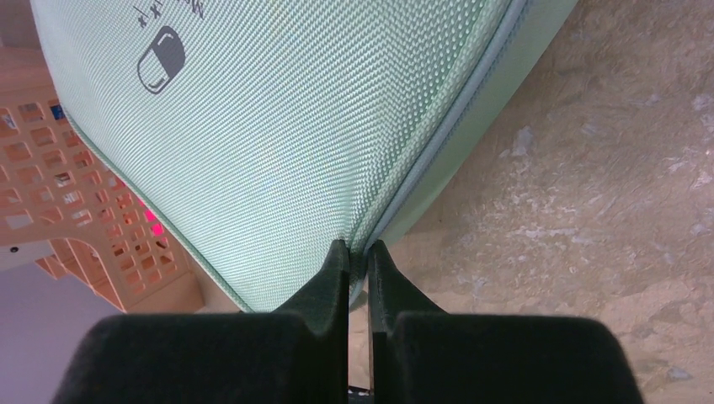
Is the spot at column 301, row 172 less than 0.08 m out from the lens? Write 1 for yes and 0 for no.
0

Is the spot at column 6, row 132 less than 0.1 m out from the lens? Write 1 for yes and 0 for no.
0

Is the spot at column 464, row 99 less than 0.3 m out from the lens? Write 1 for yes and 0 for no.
1

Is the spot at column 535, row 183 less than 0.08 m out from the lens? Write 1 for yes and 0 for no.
0

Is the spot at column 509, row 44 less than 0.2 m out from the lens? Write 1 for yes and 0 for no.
1

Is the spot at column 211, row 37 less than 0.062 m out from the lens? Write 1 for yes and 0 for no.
0

